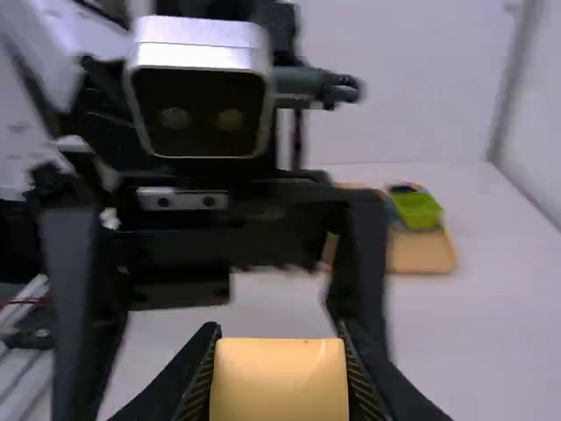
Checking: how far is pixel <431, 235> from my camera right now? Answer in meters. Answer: 0.561 meters from the camera.
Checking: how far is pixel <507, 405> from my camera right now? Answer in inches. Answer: 12.9 inches, roughly.
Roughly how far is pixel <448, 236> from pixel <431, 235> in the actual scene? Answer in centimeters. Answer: Approximately 2.7 centimeters.
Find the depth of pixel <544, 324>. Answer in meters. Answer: Roughly 0.401 meters from the viewpoint.
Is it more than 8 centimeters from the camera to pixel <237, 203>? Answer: Yes
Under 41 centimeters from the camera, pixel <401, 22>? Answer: No
